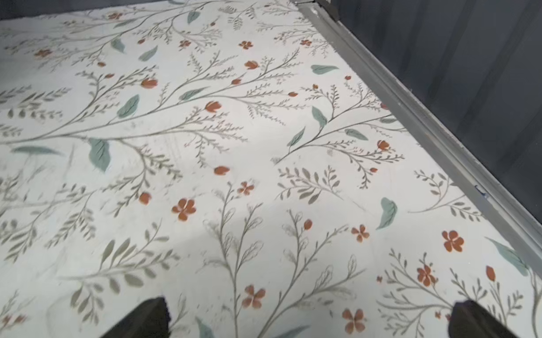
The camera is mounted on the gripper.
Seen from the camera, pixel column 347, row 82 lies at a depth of 33 cm.
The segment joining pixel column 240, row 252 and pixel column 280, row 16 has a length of 33 cm.
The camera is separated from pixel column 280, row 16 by 42 cm.
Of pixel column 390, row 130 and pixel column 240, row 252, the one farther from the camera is pixel column 390, row 130.
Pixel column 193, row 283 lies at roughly 20 cm from the camera.
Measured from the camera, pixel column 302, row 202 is 23 cm away.
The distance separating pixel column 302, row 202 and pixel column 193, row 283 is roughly 9 cm.
